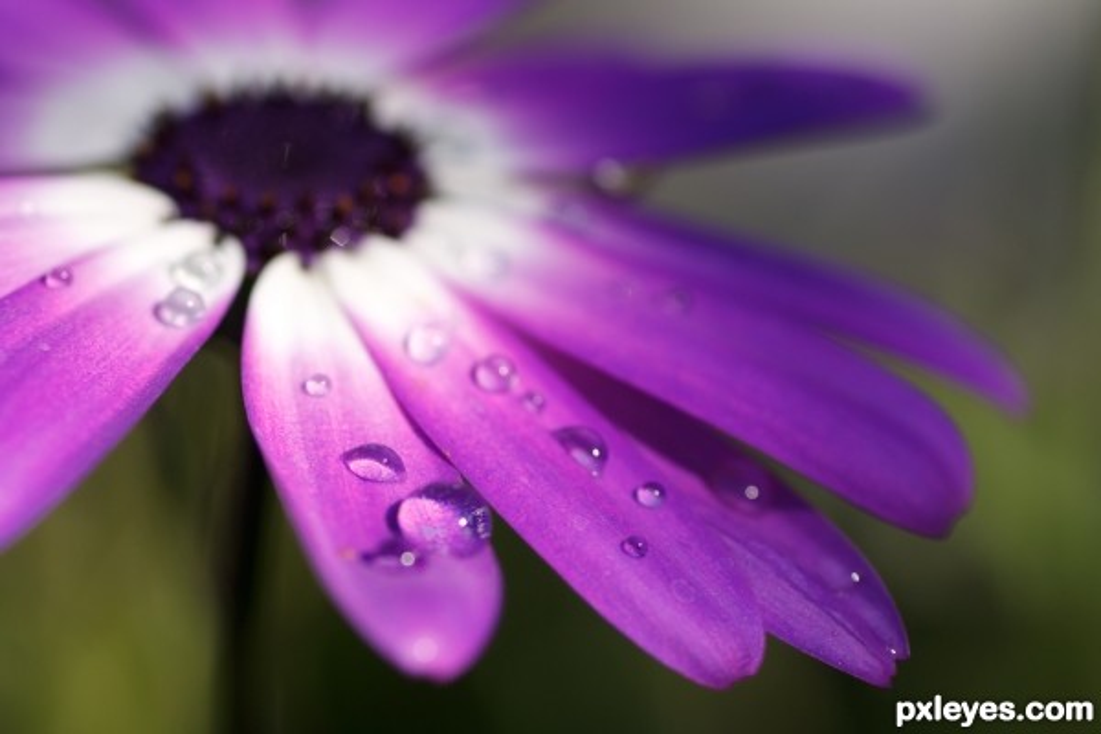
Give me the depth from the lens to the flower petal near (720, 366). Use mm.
Around 91 mm.
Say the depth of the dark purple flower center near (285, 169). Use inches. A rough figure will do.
The camera is 4 in from the dark purple flower center near (285, 169).
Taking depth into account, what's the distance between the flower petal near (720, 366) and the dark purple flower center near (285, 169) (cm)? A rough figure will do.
Estimated: 2 cm.
